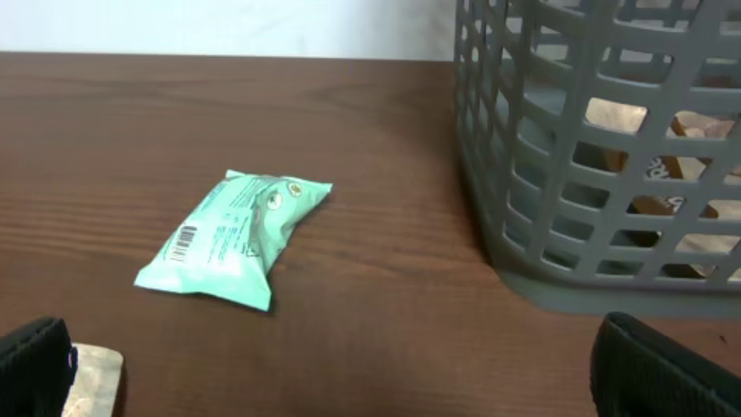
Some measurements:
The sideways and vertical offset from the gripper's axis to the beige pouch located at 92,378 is 0.109 m to the left and 0.133 m down.
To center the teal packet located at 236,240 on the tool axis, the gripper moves 0.041 m to the left and 0.094 m down.
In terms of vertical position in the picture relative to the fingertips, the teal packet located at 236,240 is further up.
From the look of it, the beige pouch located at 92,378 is 0.252 m from the camera.
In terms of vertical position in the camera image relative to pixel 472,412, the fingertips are further up.
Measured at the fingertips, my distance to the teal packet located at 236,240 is 0.204 m.
